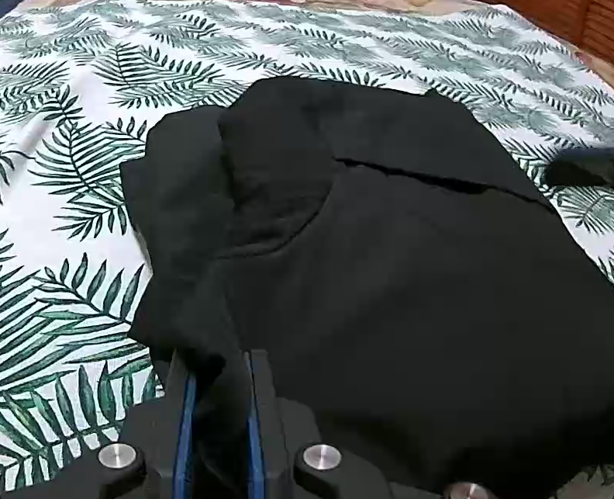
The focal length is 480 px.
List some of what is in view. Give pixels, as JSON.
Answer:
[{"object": "black garment", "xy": [396, 285]}]

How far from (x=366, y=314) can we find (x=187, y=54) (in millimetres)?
474

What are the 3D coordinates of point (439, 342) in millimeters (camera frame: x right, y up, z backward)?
(44, -30, -153)

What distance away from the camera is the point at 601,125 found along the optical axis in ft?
1.886

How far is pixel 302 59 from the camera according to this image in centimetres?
56.7

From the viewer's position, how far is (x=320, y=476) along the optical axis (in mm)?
74

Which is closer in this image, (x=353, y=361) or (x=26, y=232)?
(x=353, y=361)

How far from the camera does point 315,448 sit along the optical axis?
8.1 cm

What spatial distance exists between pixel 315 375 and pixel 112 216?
0.586 ft

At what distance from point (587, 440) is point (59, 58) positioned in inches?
23.46

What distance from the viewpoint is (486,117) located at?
0.500 metres

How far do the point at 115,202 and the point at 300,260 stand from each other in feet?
0.533

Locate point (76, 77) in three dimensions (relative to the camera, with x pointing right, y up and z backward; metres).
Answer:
(-0.222, 0.172, -0.416)

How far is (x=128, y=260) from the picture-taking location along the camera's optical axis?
0.770 feet

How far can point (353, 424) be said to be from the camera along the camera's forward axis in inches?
5.39

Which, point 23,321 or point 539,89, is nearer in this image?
point 23,321

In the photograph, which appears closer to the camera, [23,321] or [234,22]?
[23,321]

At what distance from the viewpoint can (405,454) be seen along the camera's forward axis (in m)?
0.135
